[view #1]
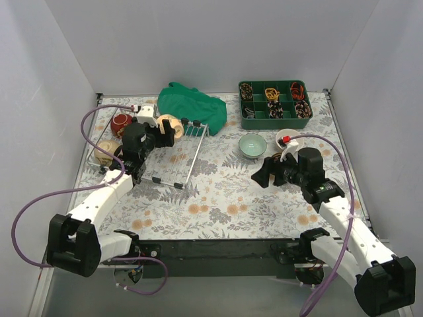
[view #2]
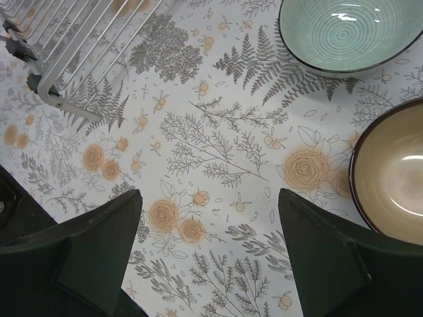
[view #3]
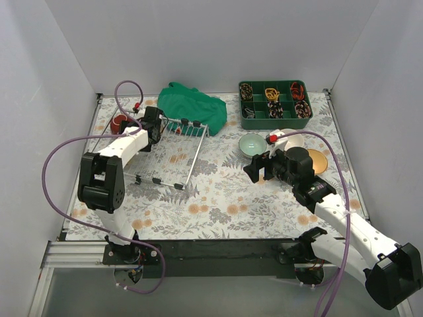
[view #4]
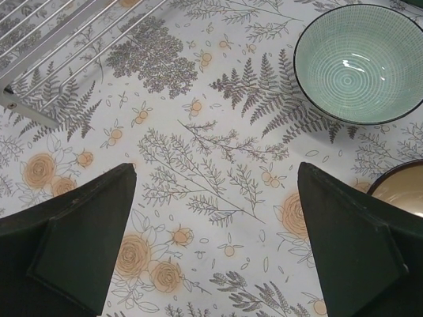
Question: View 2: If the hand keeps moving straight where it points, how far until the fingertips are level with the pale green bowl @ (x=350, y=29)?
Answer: 17.0 centimetres.

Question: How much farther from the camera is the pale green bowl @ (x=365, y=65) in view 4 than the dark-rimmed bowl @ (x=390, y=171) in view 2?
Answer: 7.9 centimetres.

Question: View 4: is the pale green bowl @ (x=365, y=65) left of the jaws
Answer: No.

